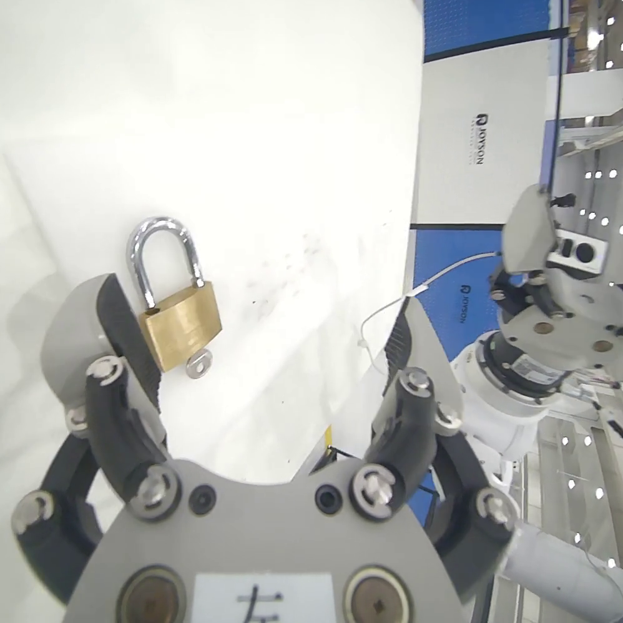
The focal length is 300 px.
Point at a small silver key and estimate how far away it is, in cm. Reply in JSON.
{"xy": [196, 364], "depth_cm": 18.7}
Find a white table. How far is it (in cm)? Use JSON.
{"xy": [196, 89], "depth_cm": 15.7}
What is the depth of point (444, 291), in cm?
267.8
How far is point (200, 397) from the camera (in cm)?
20.4
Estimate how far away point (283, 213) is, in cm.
24.2
